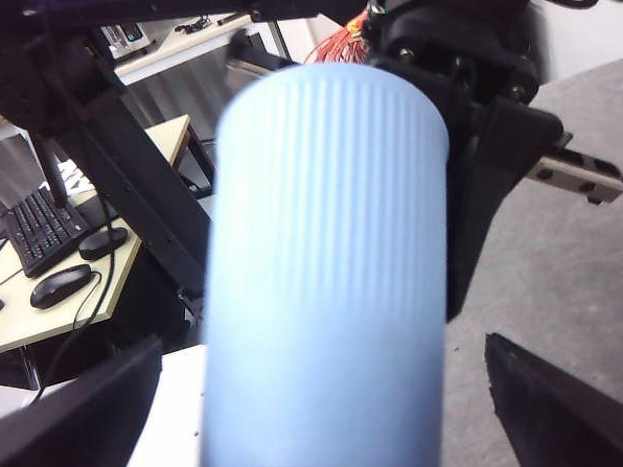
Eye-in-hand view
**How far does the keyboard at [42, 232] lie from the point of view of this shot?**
1143 mm.

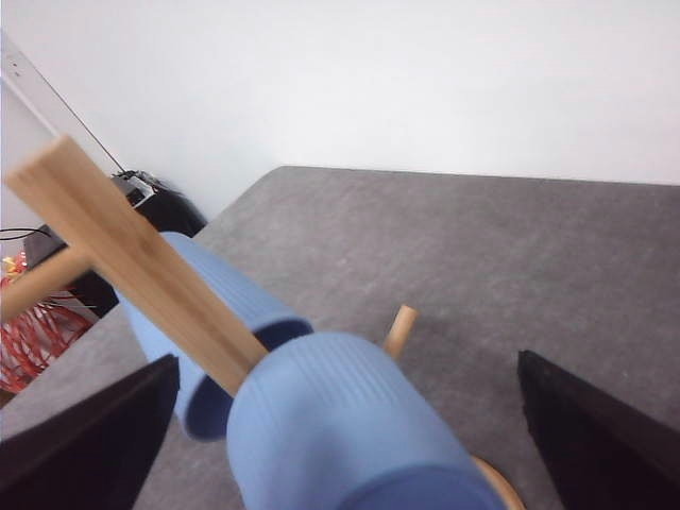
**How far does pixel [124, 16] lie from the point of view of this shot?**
915 mm.

